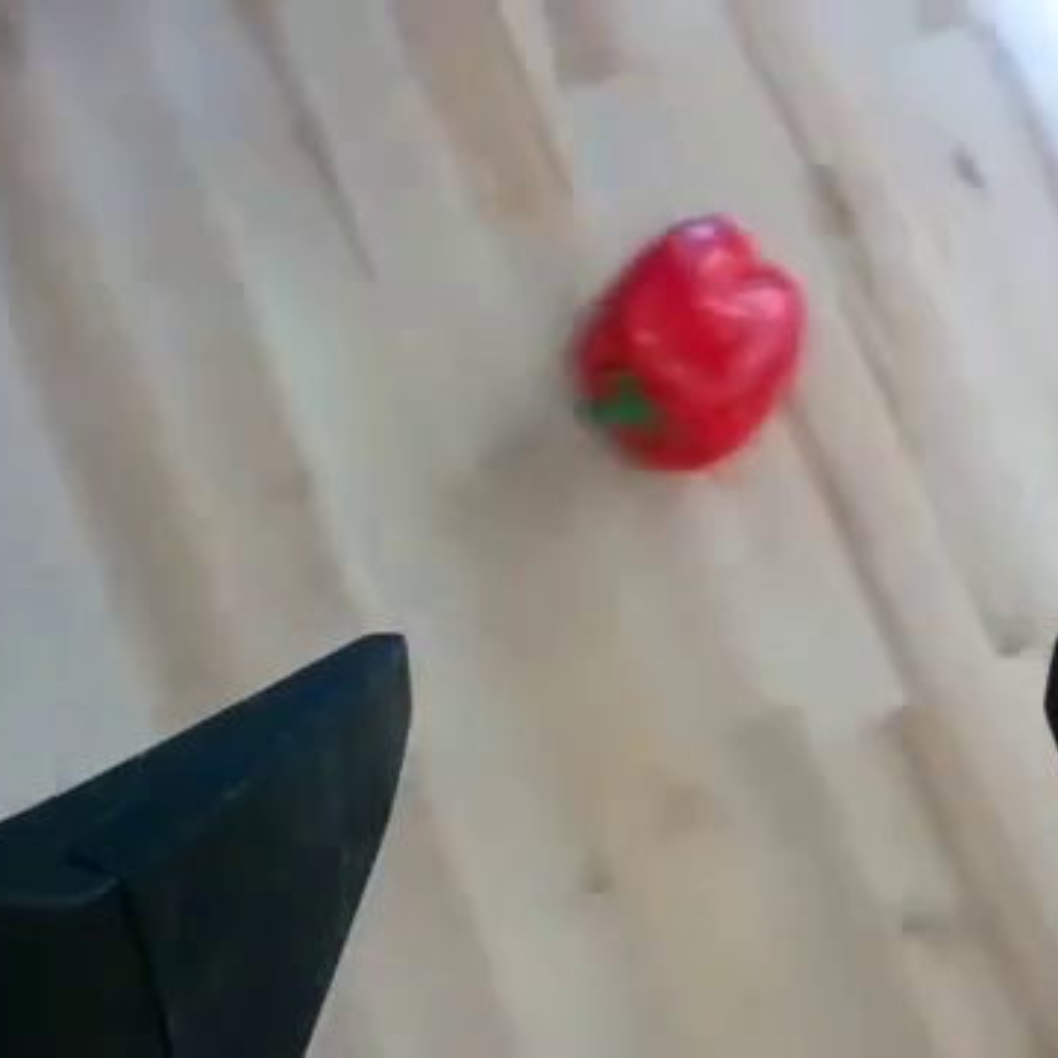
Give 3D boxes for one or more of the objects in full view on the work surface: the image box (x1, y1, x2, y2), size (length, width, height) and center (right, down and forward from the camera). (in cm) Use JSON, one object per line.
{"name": "red bell pepper", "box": [573, 217, 805, 470], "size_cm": [7.9, 6.5, 7.2], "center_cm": [5.6, -5.7, 34.0]}

